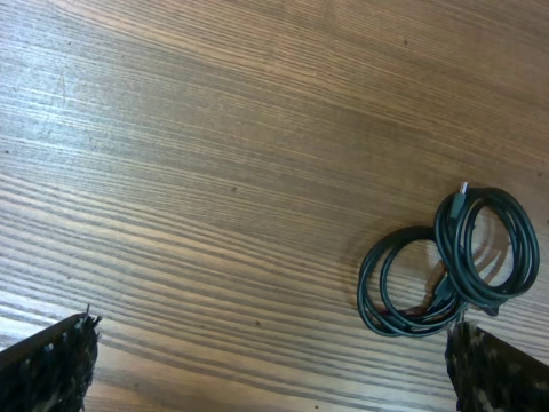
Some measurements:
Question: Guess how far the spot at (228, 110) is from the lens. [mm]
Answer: 289 mm

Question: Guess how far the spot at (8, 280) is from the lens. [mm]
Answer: 270 mm

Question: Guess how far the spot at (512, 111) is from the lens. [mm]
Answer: 327 mm

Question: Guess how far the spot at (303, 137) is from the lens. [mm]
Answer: 299 mm

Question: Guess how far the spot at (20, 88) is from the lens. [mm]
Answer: 266 mm

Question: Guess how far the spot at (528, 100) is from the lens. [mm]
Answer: 328 mm

